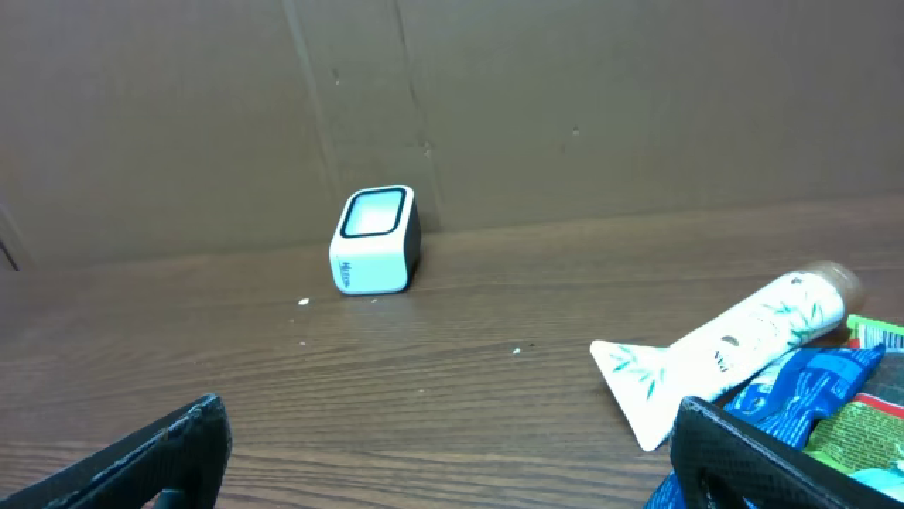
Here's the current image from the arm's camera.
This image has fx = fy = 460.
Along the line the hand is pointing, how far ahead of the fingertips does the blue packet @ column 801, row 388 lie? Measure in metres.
It's 0.13 metres.
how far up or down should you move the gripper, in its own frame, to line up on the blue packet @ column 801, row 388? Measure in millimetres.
It's 106 millimetres down in the gripper's frame.
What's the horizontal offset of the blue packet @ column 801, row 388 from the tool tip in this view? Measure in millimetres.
Best guess: 201 millimetres to the right.
